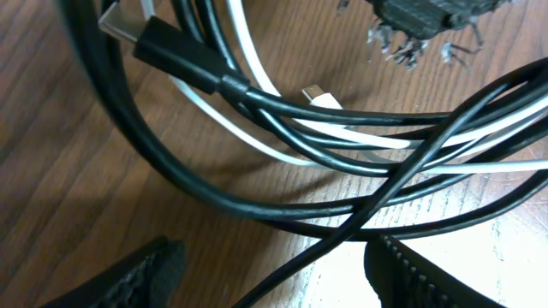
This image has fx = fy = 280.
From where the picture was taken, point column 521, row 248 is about 0.15 m away.
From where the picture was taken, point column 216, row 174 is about 0.13 m away.
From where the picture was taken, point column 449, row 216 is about 0.15 m away.
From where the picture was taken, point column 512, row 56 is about 0.16 m away.
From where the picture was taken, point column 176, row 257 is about 0.10 m away.
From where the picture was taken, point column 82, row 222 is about 0.12 m away.
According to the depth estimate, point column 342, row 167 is 0.08 m from the camera.
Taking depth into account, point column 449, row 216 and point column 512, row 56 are 0.11 m apart.
